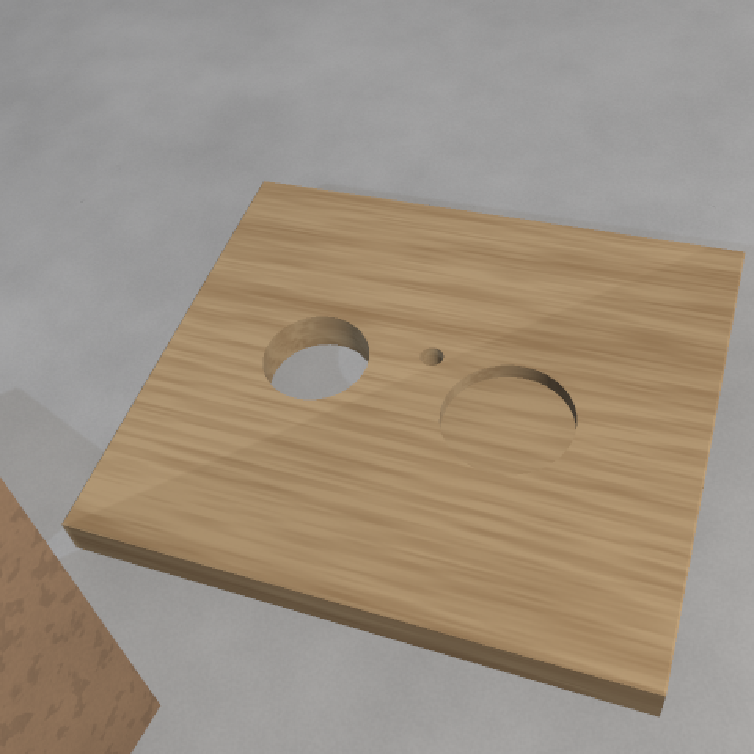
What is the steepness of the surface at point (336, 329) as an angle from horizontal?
Around 90 deg
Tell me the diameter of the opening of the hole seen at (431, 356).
Around 0.6 centimetres
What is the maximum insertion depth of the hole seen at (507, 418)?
Around 0.5 centimetres
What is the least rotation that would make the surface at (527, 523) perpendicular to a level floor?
Around 90 deg
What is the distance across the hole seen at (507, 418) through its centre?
Around 3.5 centimetres
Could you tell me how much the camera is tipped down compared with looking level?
Around 51 deg
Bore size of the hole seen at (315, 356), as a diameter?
Around 3.0 centimetres
